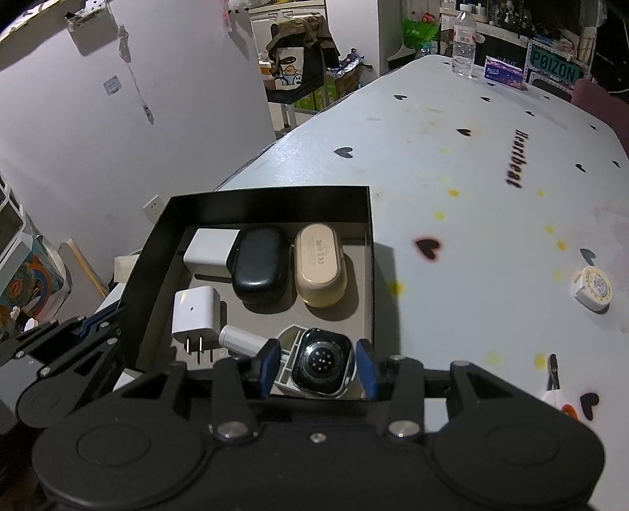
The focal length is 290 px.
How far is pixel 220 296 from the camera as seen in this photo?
0.267 metres

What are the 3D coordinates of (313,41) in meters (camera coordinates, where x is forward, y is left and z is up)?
(1.139, 0.037, 1.167)

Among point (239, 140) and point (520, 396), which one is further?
point (239, 140)

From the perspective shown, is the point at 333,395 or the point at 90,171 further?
the point at 90,171

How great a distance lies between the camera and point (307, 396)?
188 millimetres

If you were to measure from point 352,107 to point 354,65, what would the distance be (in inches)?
65.14

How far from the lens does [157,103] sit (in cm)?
80.4

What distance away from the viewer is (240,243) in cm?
26.6

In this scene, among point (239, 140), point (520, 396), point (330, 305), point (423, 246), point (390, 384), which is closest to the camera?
point (520, 396)

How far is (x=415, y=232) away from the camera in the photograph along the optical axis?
295mm

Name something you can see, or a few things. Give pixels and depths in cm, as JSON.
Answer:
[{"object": "heart-print table", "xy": [491, 204], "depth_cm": 31.1}]

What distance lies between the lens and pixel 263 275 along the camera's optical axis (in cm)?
24.1

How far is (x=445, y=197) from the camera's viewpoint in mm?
322

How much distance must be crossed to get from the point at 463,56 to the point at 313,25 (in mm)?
967

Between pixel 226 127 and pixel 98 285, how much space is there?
2.838 feet

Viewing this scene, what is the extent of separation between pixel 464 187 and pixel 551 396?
266 millimetres

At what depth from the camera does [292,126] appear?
1.452 metres

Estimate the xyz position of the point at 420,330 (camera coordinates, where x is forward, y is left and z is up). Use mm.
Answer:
(233, -83, -49)
